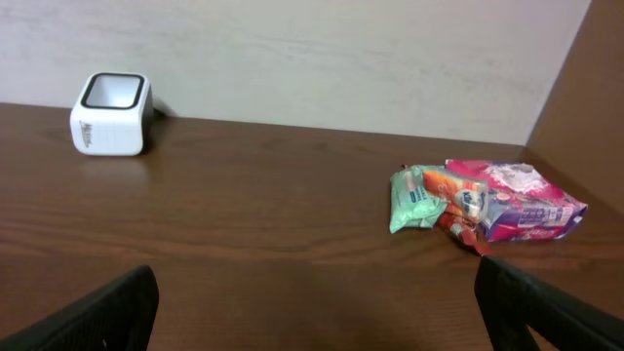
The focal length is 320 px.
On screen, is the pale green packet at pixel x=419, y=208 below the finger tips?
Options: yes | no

no

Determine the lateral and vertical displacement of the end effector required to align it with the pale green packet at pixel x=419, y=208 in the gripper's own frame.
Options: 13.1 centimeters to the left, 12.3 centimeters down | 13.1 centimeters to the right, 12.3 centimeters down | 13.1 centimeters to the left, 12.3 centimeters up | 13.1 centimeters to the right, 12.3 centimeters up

13.1 centimeters to the right, 12.3 centimeters down

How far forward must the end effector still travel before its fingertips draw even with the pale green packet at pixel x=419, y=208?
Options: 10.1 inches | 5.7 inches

10.1 inches

